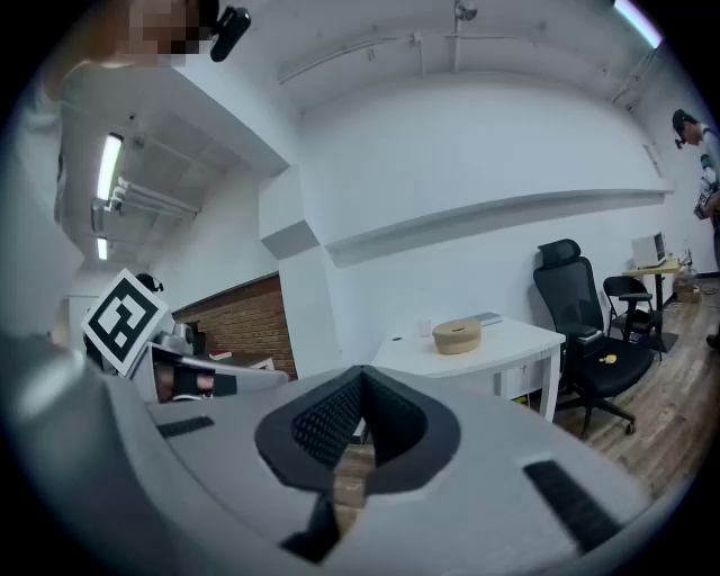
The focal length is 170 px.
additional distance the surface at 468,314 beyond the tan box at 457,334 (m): 0.406
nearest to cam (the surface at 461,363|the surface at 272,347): surface at 461,363
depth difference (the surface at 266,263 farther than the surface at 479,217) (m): 0.365
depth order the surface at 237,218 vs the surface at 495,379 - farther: surface at 237,218
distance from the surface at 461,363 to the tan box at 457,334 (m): 0.129
